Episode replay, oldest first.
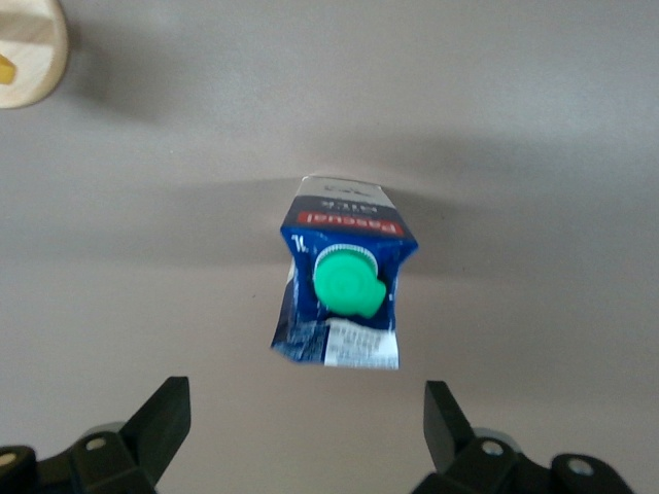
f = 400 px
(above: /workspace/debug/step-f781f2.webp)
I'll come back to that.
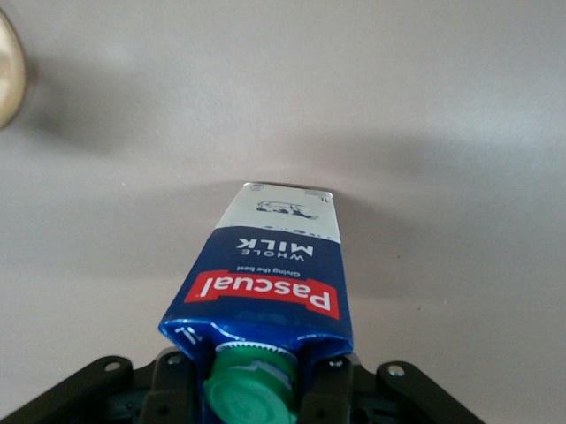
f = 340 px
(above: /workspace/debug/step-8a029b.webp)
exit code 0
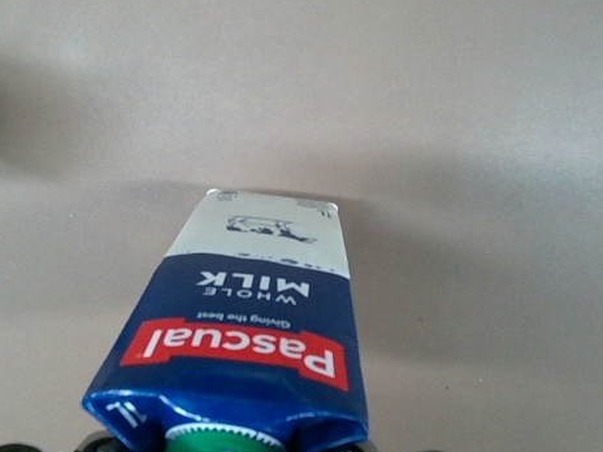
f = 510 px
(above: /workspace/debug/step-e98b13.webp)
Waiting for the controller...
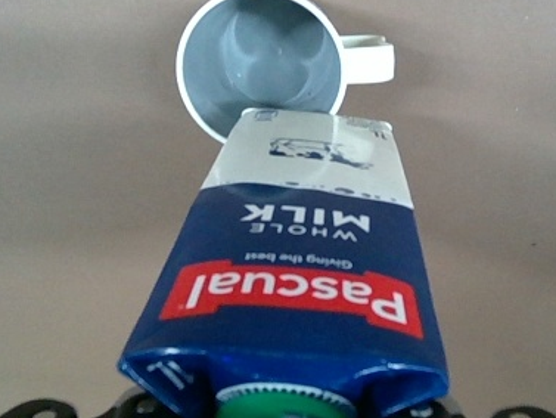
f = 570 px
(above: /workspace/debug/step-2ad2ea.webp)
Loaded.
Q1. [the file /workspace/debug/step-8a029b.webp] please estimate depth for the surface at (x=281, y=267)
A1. about 14 cm

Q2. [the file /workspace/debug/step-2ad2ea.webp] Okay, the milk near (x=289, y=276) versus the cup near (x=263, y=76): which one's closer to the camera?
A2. the milk

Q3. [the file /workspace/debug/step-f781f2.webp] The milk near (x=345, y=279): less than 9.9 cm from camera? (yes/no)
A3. no

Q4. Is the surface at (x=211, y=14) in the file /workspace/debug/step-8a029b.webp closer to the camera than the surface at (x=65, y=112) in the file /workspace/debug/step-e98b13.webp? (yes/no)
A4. yes

